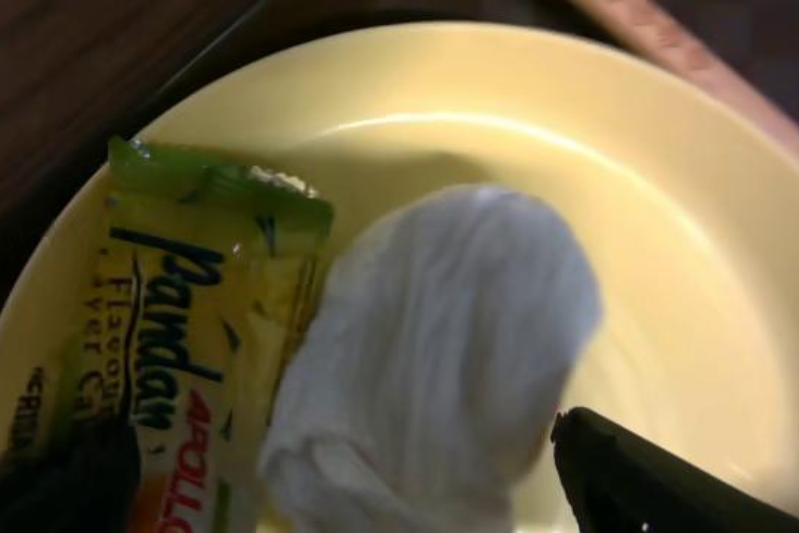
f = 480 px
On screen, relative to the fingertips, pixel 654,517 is lower.
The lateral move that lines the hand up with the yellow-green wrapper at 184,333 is 3 cm left.
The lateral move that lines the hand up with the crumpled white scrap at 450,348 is 2 cm right.
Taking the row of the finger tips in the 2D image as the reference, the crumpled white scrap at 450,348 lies above it.
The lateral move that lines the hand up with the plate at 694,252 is 7 cm right.
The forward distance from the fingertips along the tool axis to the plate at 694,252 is 2 cm.
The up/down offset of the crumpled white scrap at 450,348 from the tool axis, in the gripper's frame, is 2 cm up.
